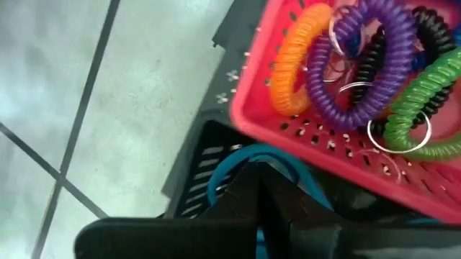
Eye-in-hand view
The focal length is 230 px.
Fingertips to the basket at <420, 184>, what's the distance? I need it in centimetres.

6.7

